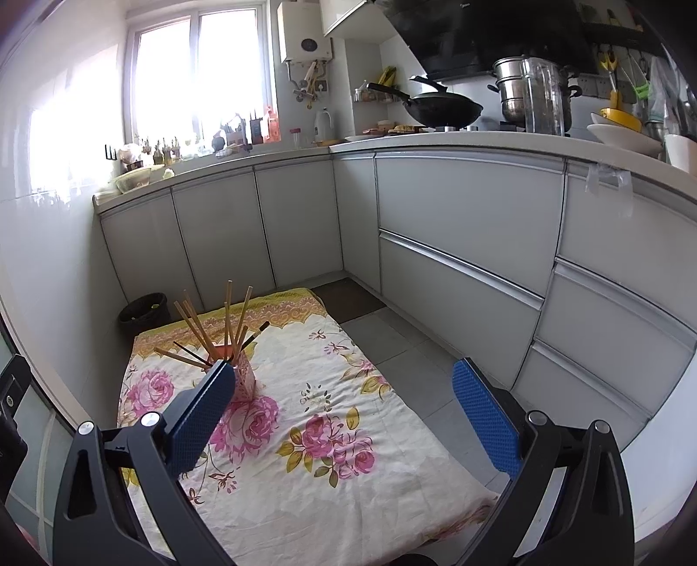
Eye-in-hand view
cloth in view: Yes
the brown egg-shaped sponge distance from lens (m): Brown egg-shaped sponge not found
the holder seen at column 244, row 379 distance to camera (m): 0.46
